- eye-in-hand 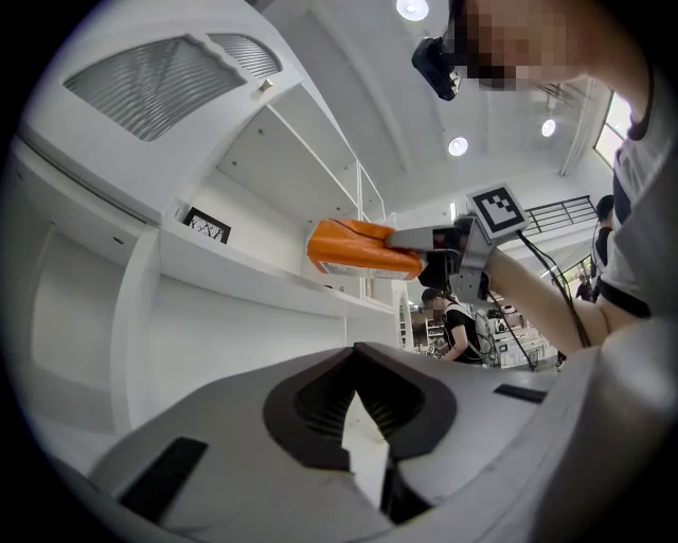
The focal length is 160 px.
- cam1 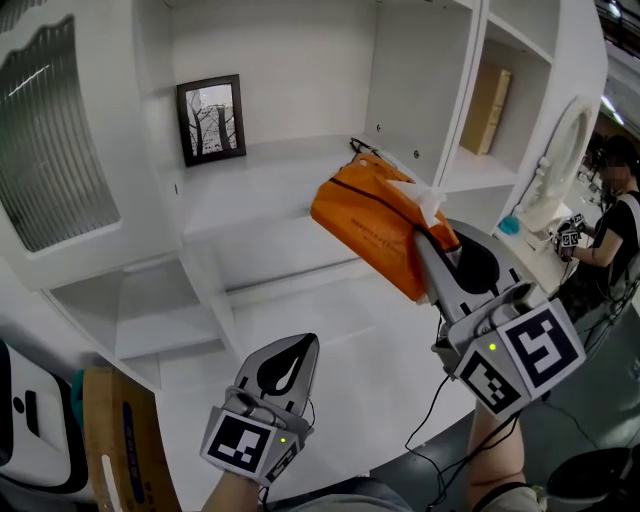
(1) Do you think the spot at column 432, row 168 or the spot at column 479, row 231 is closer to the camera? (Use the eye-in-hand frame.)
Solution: the spot at column 479, row 231
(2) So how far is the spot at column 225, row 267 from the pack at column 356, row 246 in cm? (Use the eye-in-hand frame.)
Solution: 17.8 centimetres
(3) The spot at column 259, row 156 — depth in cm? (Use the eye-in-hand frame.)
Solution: 31.7 centimetres
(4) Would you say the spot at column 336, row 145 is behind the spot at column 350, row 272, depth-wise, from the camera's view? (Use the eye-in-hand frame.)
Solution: yes
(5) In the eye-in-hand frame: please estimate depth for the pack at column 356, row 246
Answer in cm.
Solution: 20.9 centimetres
